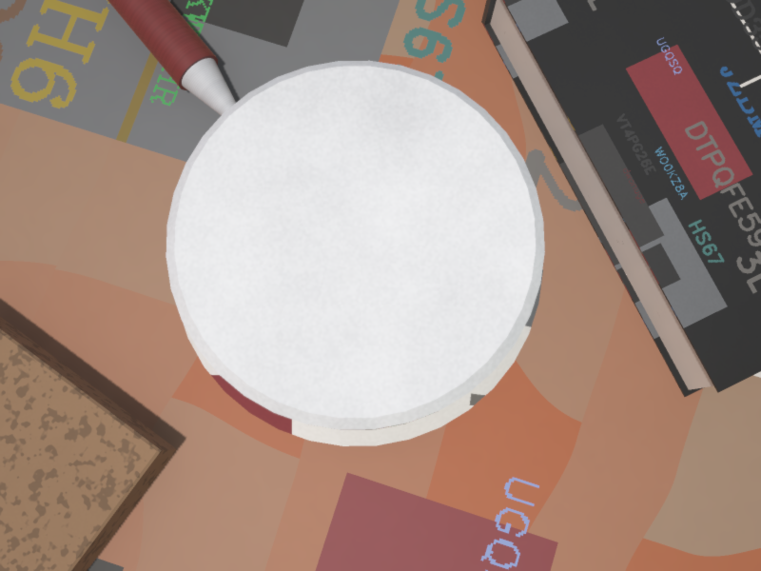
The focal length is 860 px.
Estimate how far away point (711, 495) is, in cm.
26.8
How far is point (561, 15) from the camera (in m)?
0.265
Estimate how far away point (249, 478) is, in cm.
26.9
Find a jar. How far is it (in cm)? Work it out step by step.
Location: (356, 252)
Opposite edges: (355, 61), (355, 445)
Apparent size = 445 - 61 = 384 px
True size ≈ 7.4 cm
Distance from the camera = focal length × true size / apparent size = 860 × 7.4 / 384 = 16.6 cm
